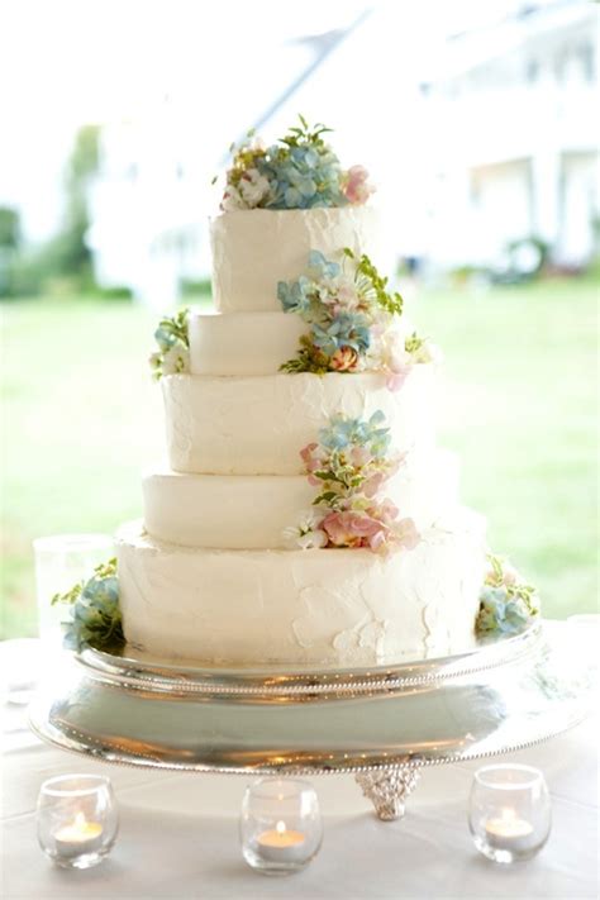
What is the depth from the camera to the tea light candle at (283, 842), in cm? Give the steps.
Edges: (256, 841), (305, 841)
Actual size across the view ≈ 8.0 cm
Apparent size = 305 − 256 = 49 px
Focal length ≈ 1400 px
Depth = focal length × actual size / apparent size = 1400 × 8.0 / 49 = 228.6 cm
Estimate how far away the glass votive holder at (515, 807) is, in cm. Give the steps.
Edges: (508, 763), (508, 863)
Actual size across the view ≈ 16.9 cm
Apparent size = 863 − 763 = 100 px
Depth = focal length × actual size / apparent size = 1400 × 16.9 / 100 = 236.6 cm
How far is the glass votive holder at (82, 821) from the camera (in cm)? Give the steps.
Edges: (77, 773), (77, 869)
Actual size across the view ≈ 16.4 cm
Apparent size = 869 − 773 = 96 px
Depth = focal length × actual size / apparent size = 1400 × 16.4 / 96 = 239.2 cm
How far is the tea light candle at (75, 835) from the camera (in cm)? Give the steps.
Edges: (54, 834), (103, 834)
Actual size across the view ≈ 8.4 cm
Apparent size = 103 − 54 = 49 px
Depth = focal length × actual size / apparent size = 1400 × 8.4 / 49 = 240.0 cm
